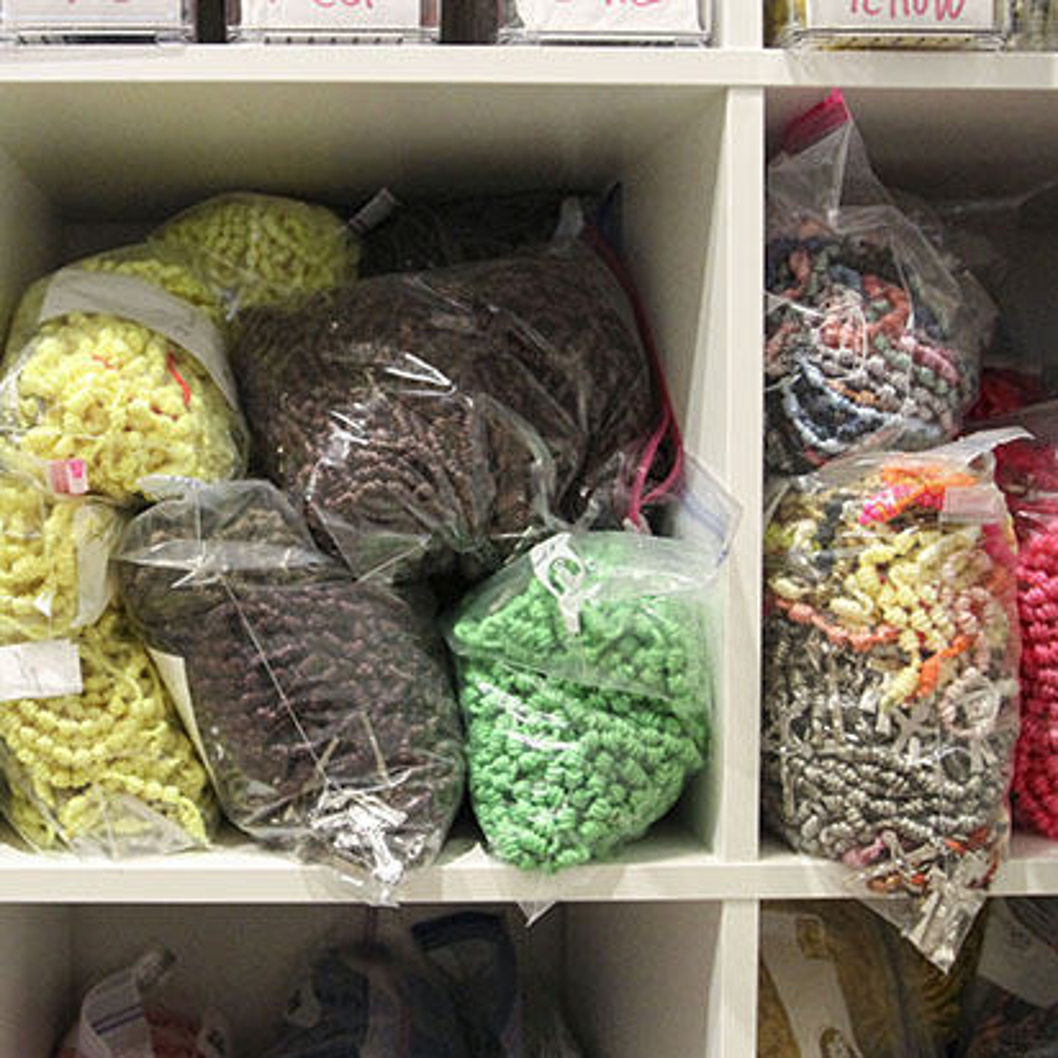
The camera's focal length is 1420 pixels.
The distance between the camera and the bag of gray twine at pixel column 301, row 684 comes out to 610 mm.
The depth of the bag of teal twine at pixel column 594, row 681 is 598 mm.
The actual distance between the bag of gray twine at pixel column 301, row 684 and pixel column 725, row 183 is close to 279 mm.
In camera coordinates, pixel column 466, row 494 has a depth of 622 mm.
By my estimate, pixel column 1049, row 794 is 631 mm from the camera.
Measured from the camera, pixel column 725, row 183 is 604 mm away.
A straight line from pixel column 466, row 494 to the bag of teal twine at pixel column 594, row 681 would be 97 mm long.
